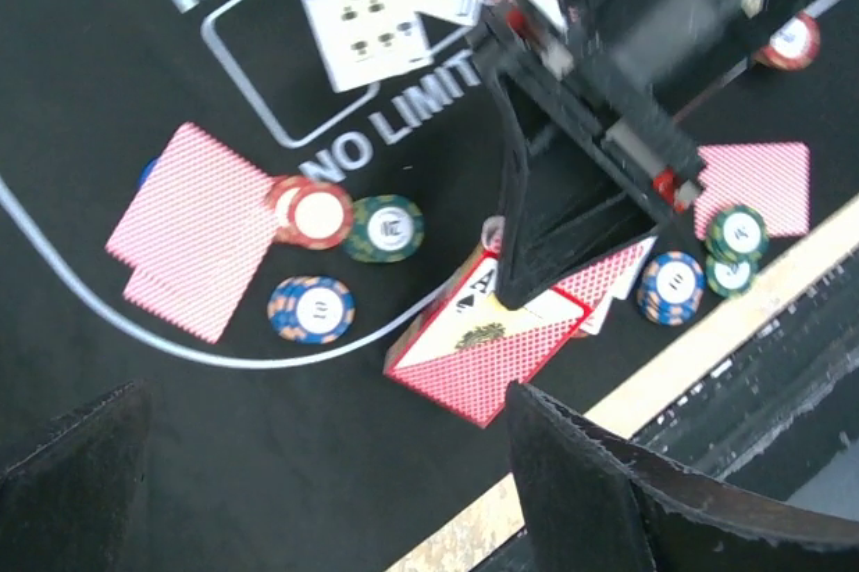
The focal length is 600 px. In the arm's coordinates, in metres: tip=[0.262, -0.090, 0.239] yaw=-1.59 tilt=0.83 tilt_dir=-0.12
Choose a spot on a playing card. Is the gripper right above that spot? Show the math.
Playing card: at (364, 21)
Where the gripper would land: (302, 325)
Gap right in the image ≈ 0.036 m
Gap up in the image ≈ 0.188 m
Image right, in the arm's axes = (cos(yaw), sin(yaw)) = (cos(-1.59), sin(-1.59)) = (-0.019, -1.000)
Image up, in the arm's axes = (-sin(yaw), cos(yaw)) = (1.000, -0.019)
Move = gap right × image right + gap up × image up = 0.036 × (-0.019, -1.000) + 0.188 × (1.000, -0.019) = (0.187, -0.040) m
New position = tip + move = (0.262, -0.090) + (0.187, -0.040) = (0.449, -0.130) m
Length of the move = √(0.187² + (-0.040)²) = 0.191 m
Lined up (within 0.02 m)? 0.191 ≥ 0.02, so no
